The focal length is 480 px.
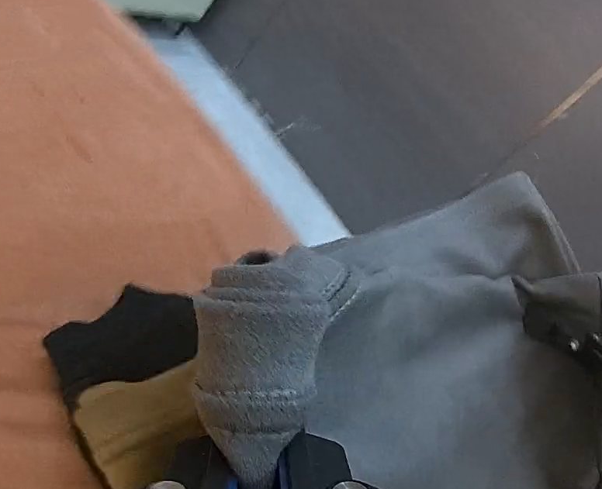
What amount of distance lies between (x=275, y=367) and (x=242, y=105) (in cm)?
127.1

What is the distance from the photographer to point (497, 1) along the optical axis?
87.6 centimetres

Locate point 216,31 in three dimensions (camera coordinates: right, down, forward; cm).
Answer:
(-23.5, -62.9, 129.3)

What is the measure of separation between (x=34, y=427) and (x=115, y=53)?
31.0cm

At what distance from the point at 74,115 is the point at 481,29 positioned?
91.3 centimetres

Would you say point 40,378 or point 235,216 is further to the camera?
point 235,216

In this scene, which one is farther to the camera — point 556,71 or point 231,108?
point 231,108

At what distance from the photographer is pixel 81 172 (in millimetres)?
270

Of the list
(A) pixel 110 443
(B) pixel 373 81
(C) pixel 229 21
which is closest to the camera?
(A) pixel 110 443

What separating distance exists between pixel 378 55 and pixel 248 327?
1.098 meters

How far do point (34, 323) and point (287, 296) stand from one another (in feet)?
0.548

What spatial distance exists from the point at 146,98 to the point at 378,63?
84.2 cm

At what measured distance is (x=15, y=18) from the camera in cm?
28.9

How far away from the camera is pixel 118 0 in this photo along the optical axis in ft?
3.358

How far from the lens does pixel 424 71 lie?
1014 millimetres

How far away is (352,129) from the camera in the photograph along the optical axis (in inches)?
45.42

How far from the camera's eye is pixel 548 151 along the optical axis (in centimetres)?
90.4

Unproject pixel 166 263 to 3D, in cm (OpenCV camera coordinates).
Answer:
(-7.8, 1.1, 27.0)

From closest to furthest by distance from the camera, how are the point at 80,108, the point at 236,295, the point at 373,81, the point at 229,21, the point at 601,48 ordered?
1. the point at 236,295
2. the point at 80,108
3. the point at 601,48
4. the point at 373,81
5. the point at 229,21

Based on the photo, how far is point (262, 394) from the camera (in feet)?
0.282

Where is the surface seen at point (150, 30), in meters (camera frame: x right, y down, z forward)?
(-0.415, -0.622, 1.231)

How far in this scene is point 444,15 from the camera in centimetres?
95.0
